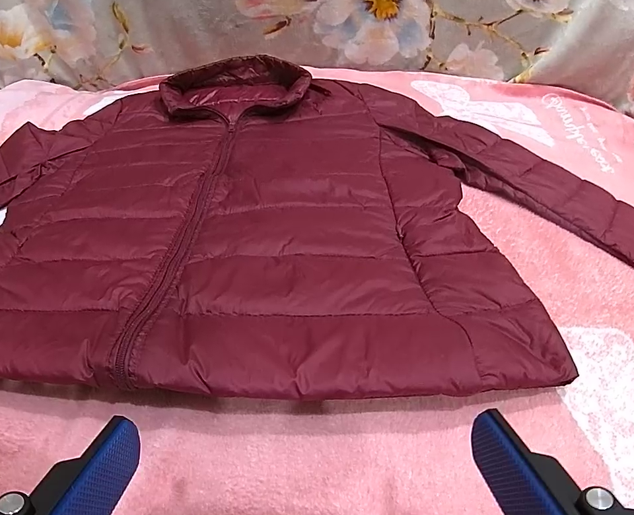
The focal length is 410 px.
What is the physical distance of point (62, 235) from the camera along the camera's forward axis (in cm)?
31.1

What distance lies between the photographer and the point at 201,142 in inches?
18.75

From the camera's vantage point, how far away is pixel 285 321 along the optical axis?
23.0 centimetres

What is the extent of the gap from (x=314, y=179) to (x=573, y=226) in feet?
0.89

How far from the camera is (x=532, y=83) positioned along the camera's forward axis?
2.252 feet

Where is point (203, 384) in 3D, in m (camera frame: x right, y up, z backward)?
(-0.057, -0.063, -0.190)

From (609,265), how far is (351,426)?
31.1cm

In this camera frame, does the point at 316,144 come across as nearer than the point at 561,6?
Yes

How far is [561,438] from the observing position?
0.20 meters

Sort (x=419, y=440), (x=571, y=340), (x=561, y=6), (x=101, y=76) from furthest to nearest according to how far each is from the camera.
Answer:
(x=101, y=76)
(x=561, y=6)
(x=571, y=340)
(x=419, y=440)

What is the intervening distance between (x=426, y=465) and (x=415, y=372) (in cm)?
5.2

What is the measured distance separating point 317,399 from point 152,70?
736 mm

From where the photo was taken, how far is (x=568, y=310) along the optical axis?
277 mm

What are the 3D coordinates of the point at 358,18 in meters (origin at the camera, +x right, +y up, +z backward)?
(0.078, 0.433, -0.640)

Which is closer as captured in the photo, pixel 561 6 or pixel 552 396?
pixel 552 396

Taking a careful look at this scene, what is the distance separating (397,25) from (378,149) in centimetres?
37.6

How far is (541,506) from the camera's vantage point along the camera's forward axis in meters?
0.06

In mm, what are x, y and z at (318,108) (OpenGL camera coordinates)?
(3, 204, -529)

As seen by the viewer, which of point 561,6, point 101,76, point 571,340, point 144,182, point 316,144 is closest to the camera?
point 571,340

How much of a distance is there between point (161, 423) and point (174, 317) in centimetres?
6.2

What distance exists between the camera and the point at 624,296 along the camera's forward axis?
0.952 ft

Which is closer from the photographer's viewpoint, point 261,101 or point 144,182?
point 144,182

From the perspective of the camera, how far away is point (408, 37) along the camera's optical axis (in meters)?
0.67
